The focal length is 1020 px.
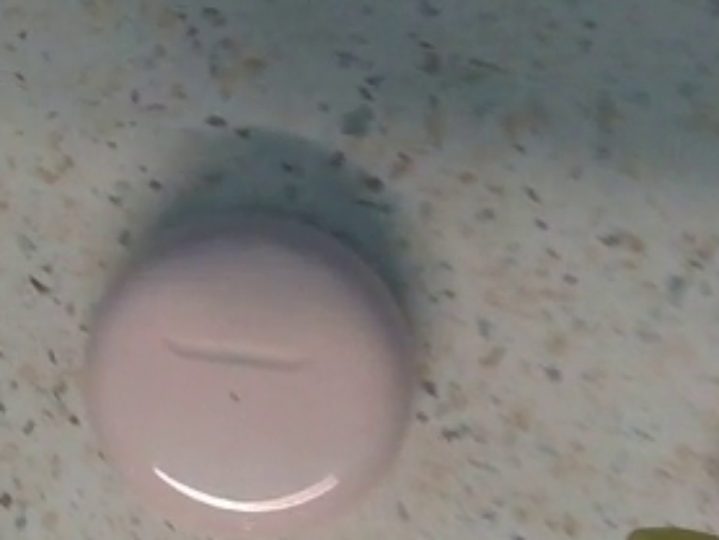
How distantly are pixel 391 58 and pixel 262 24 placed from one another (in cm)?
2.1

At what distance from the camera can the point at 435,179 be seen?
15.9cm

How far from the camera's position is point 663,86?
0.511 ft

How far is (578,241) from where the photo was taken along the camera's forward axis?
159 mm

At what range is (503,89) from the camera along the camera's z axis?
15.7 cm

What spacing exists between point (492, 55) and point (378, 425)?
0.058 m

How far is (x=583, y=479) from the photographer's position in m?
0.164

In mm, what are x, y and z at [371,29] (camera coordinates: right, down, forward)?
(2, -37, 156)

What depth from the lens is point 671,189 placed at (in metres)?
0.158

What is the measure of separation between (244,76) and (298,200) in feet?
0.070

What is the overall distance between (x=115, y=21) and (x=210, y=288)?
0.158 feet

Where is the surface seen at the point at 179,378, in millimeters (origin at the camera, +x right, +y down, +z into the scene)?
(-26, 15, 145)

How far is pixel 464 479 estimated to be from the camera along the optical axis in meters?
0.165

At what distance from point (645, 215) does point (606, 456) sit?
0.038m

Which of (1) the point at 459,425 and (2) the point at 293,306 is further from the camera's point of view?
(1) the point at 459,425

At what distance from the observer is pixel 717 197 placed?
15.7 centimetres

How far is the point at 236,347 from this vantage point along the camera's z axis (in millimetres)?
143

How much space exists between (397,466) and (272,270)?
42 mm

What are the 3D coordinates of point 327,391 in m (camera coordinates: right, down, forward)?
(-0.005, 0.017, 0.144)
